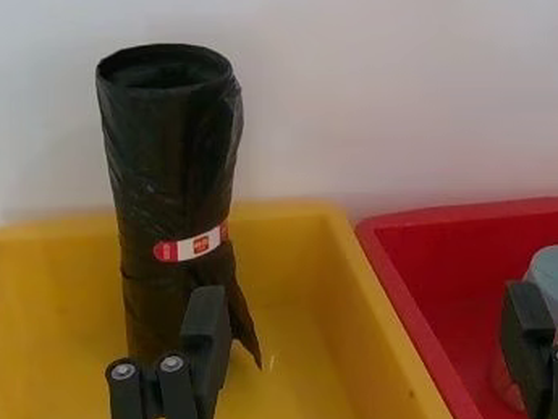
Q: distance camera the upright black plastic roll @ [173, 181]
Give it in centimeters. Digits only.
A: 25.6
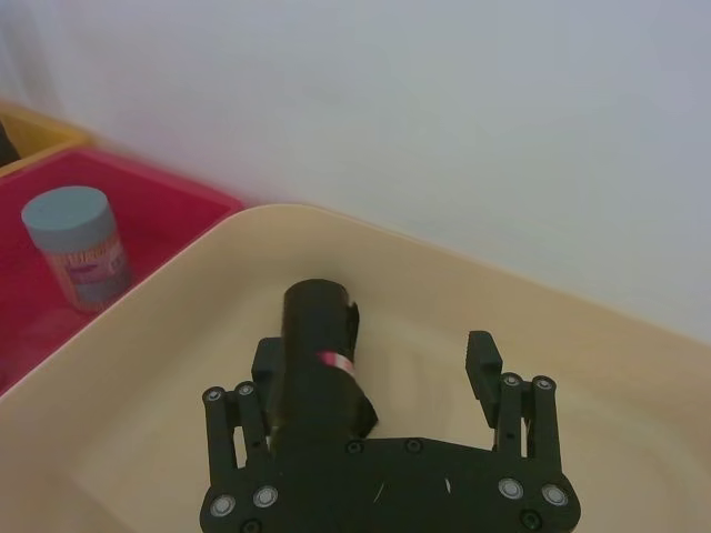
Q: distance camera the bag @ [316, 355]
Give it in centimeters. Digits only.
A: 24.7
